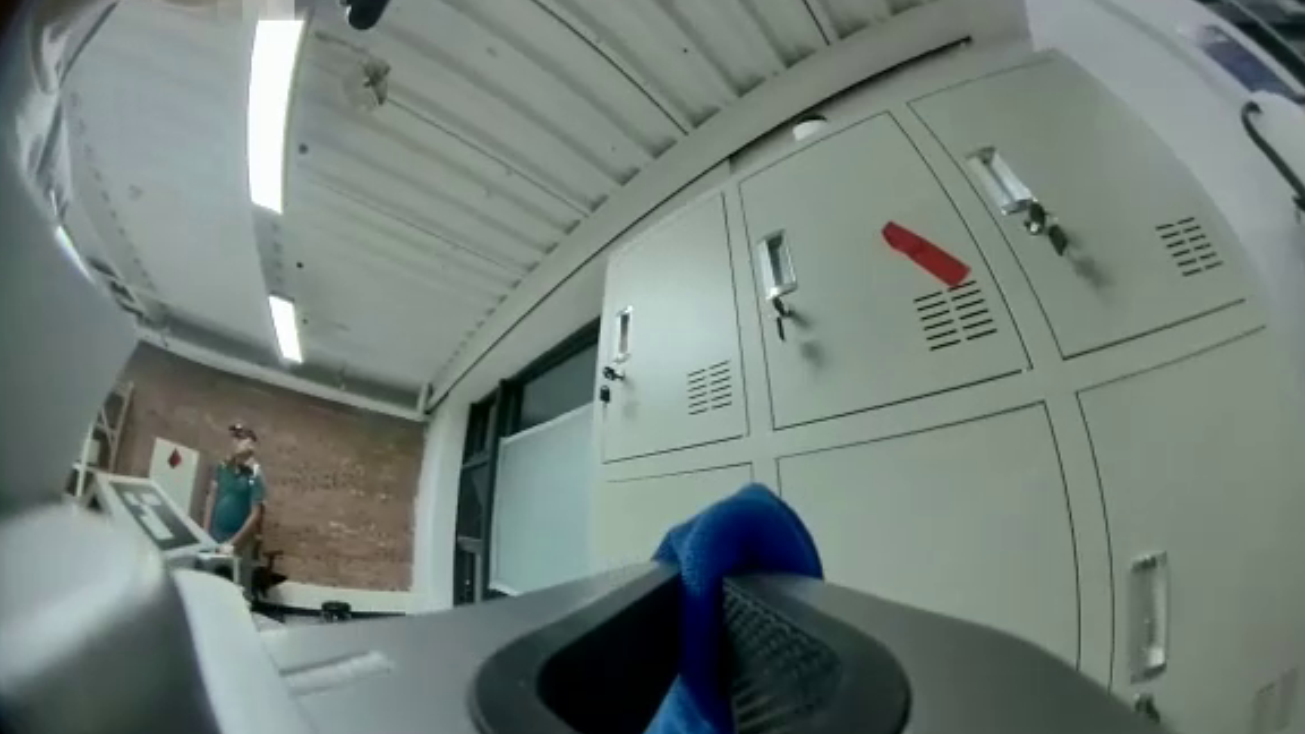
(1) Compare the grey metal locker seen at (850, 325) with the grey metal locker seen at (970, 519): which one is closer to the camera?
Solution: the grey metal locker seen at (970, 519)
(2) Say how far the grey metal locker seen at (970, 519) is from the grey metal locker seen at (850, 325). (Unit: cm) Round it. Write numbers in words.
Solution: twenty-two centimetres
